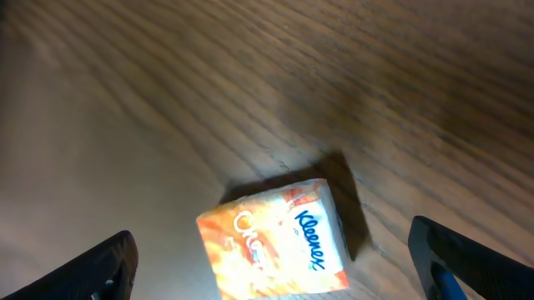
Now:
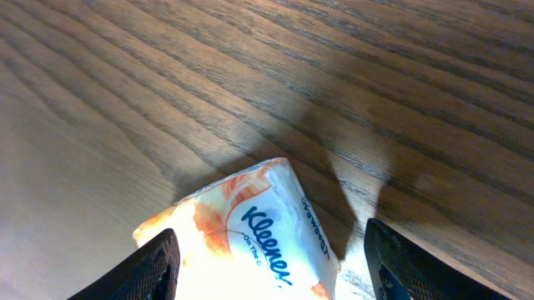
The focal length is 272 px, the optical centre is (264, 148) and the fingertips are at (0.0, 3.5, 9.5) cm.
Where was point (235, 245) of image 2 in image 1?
[286, 238]
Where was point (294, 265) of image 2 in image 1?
[328, 255]
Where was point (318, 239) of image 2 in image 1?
[343, 241]
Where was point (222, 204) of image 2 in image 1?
[281, 206]
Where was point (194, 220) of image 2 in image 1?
[257, 214]
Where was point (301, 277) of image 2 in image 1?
[331, 264]
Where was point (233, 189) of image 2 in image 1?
[293, 196]
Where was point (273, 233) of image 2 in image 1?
[316, 231]
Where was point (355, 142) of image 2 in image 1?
[377, 177]
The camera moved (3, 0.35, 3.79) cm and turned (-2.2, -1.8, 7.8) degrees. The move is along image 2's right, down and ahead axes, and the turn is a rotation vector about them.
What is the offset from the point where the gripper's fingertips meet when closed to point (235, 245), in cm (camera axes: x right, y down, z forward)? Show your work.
Match in image 1: (286, 238)
Lens distortion: small
Without the rotation = (286, 238) rotated by (2.2, 1.8, -7.8) degrees = (306, 223)
Parallax in x = 306 − 235 = 71 px
Pixels from centre = 306 − 264 = 42 px
Depth = (focal length × move right − pixels from centre × move ahead) / parallax = (272 × 3 − 42 × 3.79) / 71 = (816 − 159.18) / 71 = 656.82 / 71 = 9.3 cm
Right of the camera = (x − centre x) × depth / focal length = (235 − 264) × 9.3 / 272 = -1.0 cm
Down from the camera = (y − centre y) × depth / focal length = (245 − 148) × 9.3 / 272 = 3.3 cm
Offset = (right, down, depth) − fingertips = (-1.0, 3.3, 9.3) − (0.0, 3.5, 9.5) = (-1.0, -0.2, -0.2) cm
Between the fingers? yes
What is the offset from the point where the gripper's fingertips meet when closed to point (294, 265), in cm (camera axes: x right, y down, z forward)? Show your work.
Match in image 1: (328, 255)
Lens distortion: small
Without the rotation = (328, 255) rotated by (2.2, 1.8, -7.8) degrees = (349, 234)
Parallax in x = 349 − 294 = 55 px
Pixels from centre = 349 − 264 = 85 px
Depth = (focal length × move right − pixels from centre × move ahead) / parallax = (272 × 3 − 85 × 3.79) / 55 = (816 − 322.15) / 55 = 493.85 / 55 = 9.0 cm
Right of the camera = (x − centre x) × depth / focal length = (294 − 264) × 9.0 / 272 = 1.0 cm
Down from the camera = (y − centre y) × depth / focal length = (265 − 148) × 9.0 / 272 = 3.9 cm
Offset = (right, down, depth) − fingertips = (1.0, 3.9, 9.0) − (0.0, 3.5, 9.5) = (1.0, 0.4, -0.5) cm
Between the fingers? yes
